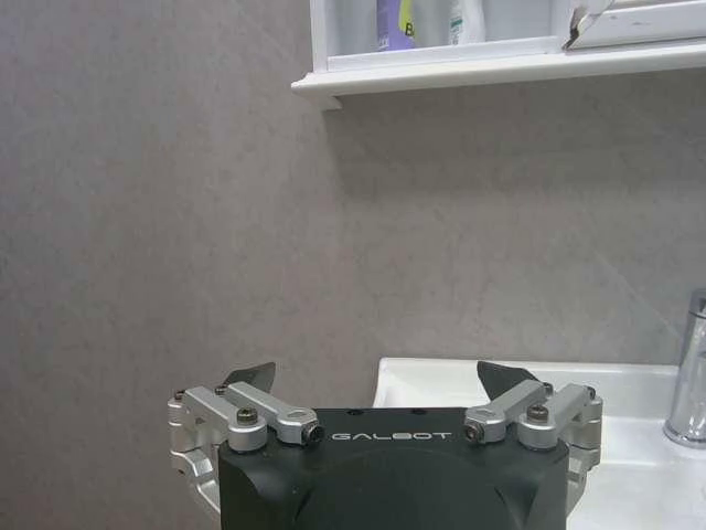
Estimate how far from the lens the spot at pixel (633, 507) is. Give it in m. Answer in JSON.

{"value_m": 0.484}

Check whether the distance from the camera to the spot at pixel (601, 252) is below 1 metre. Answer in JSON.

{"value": true}

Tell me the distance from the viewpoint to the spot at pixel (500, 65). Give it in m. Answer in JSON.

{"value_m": 0.446}

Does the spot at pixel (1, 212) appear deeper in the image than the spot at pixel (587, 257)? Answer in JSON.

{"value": true}

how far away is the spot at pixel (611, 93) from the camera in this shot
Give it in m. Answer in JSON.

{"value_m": 0.528}

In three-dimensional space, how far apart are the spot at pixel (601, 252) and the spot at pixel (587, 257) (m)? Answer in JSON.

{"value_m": 0.019}

